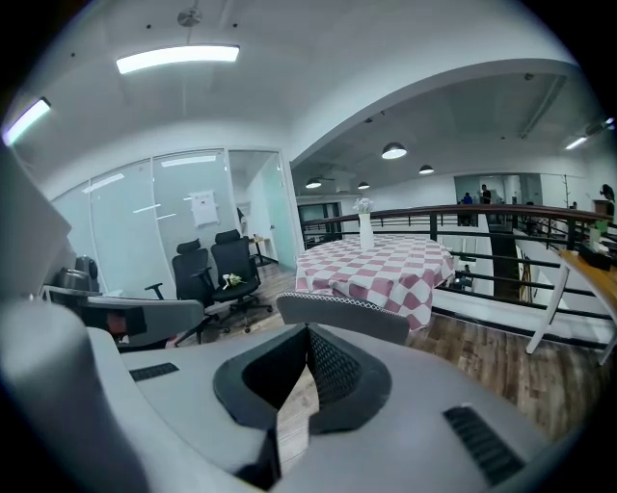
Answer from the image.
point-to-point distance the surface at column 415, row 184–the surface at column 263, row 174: 5.7 m
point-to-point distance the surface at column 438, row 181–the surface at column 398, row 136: 2.4 m
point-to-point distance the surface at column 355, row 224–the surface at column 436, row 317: 7.3 m
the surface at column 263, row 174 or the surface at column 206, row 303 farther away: The surface at column 263, row 174
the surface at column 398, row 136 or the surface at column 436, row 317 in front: The surface at column 436, row 317
